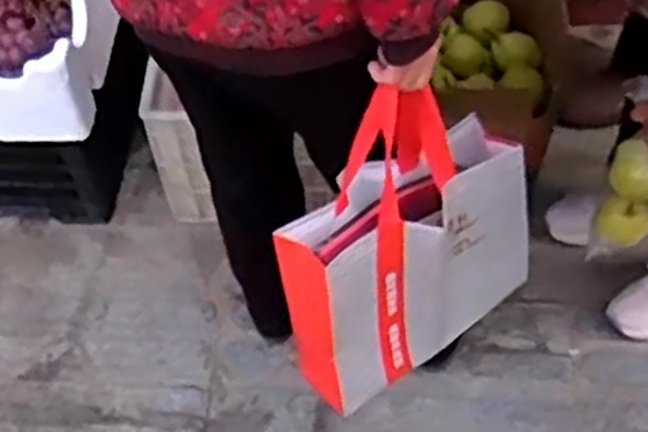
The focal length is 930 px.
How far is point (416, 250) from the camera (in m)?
1.07
